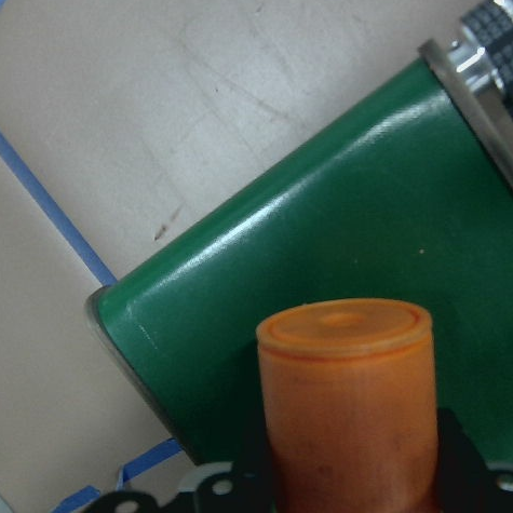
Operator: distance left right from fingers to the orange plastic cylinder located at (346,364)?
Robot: Left 0.3 centimetres.
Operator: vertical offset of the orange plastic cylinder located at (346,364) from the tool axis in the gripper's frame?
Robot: Up 3.5 centimetres.
